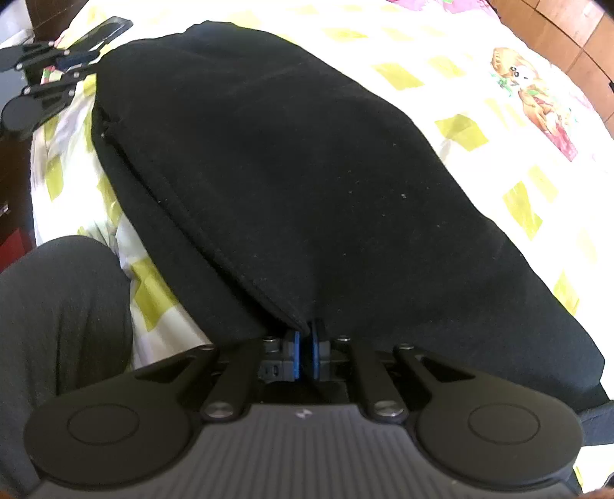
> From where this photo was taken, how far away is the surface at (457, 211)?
Approximately 16.5 cm.
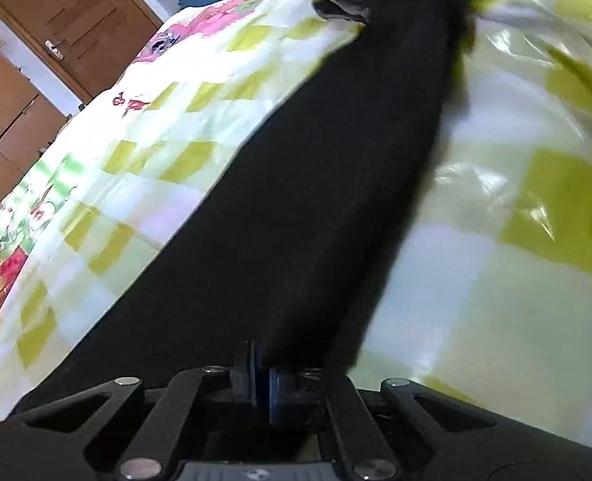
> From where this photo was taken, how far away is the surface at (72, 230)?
Approximately 44.5 cm.
